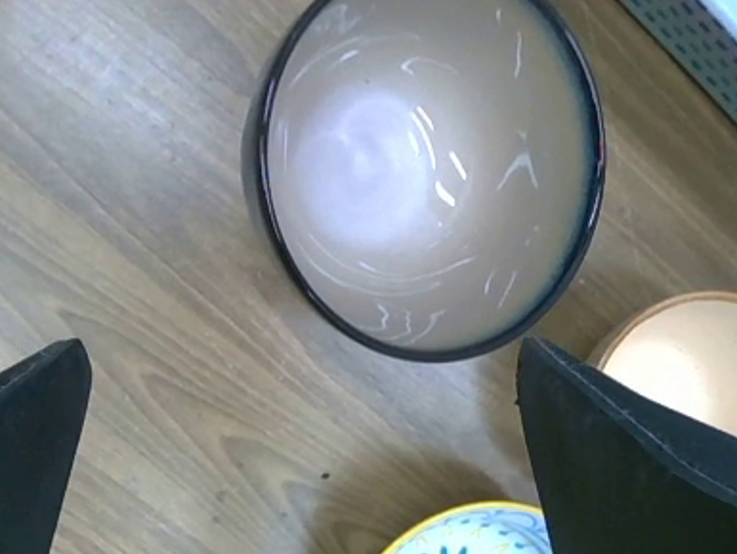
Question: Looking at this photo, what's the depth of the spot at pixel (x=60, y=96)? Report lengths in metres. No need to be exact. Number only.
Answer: 0.32

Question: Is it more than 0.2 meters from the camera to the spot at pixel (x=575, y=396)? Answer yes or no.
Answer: no

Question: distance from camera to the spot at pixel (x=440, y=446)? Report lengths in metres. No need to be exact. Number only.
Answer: 0.36

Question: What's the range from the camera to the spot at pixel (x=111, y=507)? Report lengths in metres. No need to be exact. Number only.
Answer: 0.33

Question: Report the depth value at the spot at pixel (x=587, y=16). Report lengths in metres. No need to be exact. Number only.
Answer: 0.36

